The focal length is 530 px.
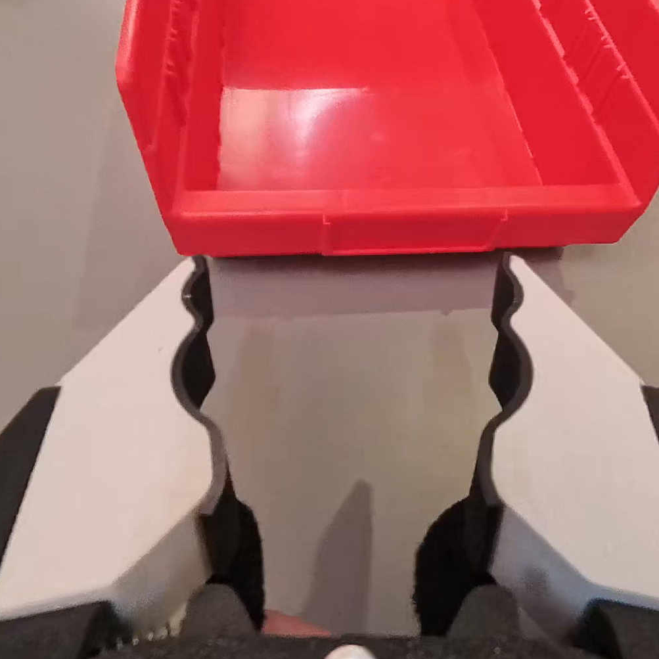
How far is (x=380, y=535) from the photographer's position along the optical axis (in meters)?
0.202

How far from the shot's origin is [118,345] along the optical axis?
102 mm

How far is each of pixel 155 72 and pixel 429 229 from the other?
12.4 centimetres

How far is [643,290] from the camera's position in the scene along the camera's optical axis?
0.262 meters

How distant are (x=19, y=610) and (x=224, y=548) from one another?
0.025m

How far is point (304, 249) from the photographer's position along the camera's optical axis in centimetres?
23.3

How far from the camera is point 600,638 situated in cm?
6.1

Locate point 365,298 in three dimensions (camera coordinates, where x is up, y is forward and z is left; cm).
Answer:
(1.6, 25.6, -1.9)

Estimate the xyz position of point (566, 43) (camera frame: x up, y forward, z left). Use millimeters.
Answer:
(152, 268, -126)

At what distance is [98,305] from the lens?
0.822 feet

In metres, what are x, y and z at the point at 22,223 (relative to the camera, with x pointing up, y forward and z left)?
(0.054, 0.274, 0.153)

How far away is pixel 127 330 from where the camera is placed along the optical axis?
4.18 inches

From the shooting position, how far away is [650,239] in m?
0.280

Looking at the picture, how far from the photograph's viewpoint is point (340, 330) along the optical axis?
24.7cm
